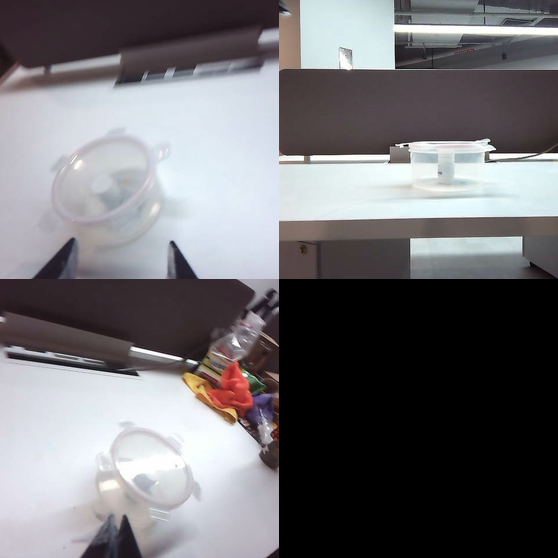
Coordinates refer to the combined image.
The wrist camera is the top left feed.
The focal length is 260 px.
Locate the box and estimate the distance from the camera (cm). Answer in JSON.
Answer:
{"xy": [126, 224], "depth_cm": 40.3}

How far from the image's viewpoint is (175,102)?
22.88 inches

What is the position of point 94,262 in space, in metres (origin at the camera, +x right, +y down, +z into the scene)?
(-0.065, 0.176, 0.383)

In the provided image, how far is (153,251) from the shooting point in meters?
0.363

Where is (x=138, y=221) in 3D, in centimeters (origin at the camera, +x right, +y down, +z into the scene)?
(0.0, 12.4, 40.2)

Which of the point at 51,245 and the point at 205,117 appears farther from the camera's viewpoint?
the point at 205,117

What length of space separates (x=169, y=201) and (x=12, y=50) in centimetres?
76.0

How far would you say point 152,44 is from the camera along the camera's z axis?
0.708 metres

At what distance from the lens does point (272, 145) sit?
0.414 m

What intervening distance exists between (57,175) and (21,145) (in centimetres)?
31.3

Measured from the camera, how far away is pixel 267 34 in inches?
25.25

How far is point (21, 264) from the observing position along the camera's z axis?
0.425m

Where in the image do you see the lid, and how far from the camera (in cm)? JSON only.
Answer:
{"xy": [103, 178], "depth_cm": 39.5}

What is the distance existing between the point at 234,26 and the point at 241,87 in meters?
0.184

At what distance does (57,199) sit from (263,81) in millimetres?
444

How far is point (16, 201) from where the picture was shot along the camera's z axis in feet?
1.741

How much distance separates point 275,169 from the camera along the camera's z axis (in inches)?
15.05

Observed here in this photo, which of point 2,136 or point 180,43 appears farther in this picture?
point 2,136

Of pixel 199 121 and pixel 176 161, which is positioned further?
pixel 199 121
